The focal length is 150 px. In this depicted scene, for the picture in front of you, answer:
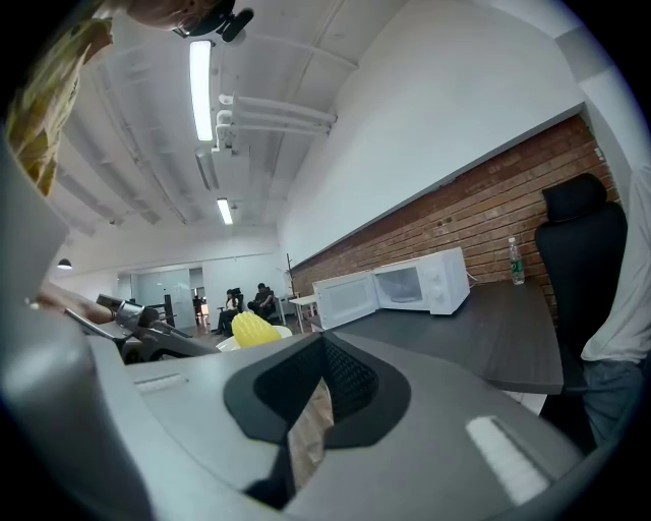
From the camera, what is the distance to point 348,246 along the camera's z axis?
191.6 centimetres

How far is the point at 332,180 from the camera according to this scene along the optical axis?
5.842ft

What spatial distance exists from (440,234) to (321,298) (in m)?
0.901

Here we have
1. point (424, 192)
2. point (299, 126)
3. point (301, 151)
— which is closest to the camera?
point (424, 192)

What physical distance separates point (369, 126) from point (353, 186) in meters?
0.590

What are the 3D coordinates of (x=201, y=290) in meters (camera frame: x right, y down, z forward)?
(-4.250, 1.096, 4.364)

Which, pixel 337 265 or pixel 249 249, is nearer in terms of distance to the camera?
pixel 337 265

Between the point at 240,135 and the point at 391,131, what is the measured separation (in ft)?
7.166

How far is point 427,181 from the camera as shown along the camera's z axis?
2.661ft

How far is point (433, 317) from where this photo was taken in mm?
538

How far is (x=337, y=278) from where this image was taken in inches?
31.45

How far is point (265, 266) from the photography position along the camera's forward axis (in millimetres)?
4728

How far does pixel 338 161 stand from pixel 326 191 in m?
0.440

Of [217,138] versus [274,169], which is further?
[274,169]

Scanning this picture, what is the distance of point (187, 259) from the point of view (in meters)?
3.914

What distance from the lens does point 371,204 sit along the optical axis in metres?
1.282

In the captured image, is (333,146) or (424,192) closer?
(424,192)

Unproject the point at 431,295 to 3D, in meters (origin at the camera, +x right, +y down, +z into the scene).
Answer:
(0.428, 0.151, 0.546)

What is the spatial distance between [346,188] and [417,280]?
46.12 inches

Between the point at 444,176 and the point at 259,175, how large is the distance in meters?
3.177

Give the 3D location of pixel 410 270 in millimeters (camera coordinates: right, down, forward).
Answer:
(552, 77, 937)

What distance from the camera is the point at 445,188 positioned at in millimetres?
820

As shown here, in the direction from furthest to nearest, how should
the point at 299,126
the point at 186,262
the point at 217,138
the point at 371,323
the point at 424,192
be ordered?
1. the point at 186,262
2. the point at 299,126
3. the point at 217,138
4. the point at 424,192
5. the point at 371,323
